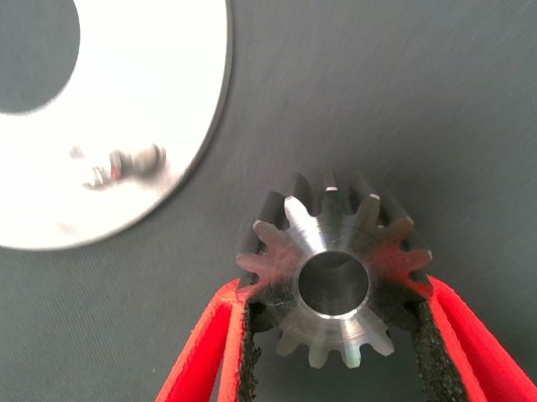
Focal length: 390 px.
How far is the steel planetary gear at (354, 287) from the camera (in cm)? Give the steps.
Physical size ~ 3.9 cm
Edge pixels: (254, 233), (416, 321)
Size in pixels = sqrt((416 - 254)**2 + (321 - 233)**2) = 184 px
Distance = focal length * physical size / size in pixels = 390 * 3.9 / 184 = 8.3 cm
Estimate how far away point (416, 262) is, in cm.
7.9
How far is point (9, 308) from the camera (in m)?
0.13
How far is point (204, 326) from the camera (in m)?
0.08
